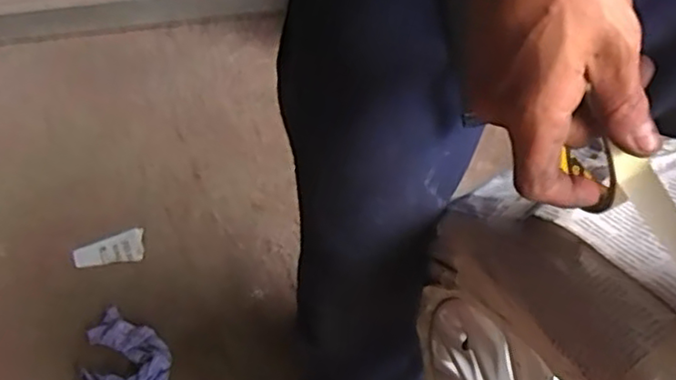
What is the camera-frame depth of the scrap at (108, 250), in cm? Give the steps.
Edge pixels: (72, 253), (143, 244)
Real size parallel to the image plane: about 13.0 cm
Size in the image = sqrt((143 - 72)^2 + (253 - 244)^2) = 72 px
Focal length: about 640 px
Depth = focal length * real size / size in the image = 640 * 13.0 / 72 = 115.6 cm
